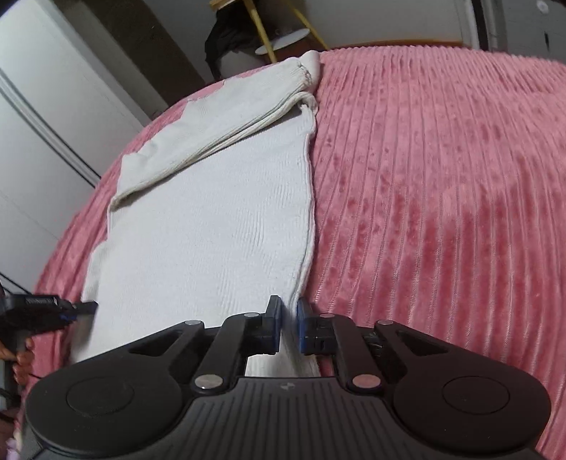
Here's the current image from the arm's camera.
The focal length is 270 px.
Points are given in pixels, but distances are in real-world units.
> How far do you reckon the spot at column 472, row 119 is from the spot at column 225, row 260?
It comes to 25.7cm.
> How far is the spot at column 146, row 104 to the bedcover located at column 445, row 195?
~355.5cm
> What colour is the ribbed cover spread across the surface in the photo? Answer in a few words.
Pinkish red
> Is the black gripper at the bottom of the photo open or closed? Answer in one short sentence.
The gripper is closed, with its fingers pinched together on the fabric.
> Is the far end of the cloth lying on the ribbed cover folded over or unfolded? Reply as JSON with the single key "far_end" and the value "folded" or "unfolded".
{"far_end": "folded"}
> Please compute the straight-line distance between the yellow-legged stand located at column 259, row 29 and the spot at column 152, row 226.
About 154.6cm apart.
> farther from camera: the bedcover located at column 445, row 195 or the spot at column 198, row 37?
The spot at column 198, row 37 lies farther out.
